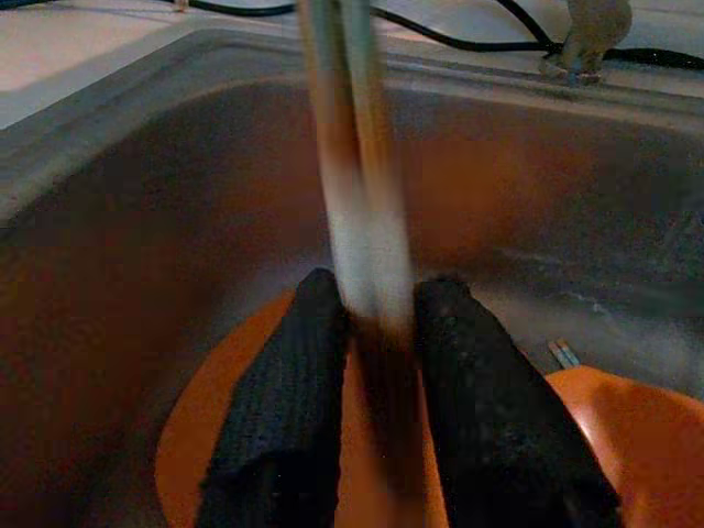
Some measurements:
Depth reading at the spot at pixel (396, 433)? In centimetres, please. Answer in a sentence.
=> The camera is 9.3 cm from the spot at pixel (396, 433).
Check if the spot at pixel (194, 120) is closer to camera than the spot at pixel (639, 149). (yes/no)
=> yes
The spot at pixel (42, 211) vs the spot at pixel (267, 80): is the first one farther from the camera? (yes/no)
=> no
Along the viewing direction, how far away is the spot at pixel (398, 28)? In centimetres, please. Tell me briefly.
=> About 34.6 cm from the camera.
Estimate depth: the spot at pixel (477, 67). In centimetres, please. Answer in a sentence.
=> I'd say 31.5 cm.
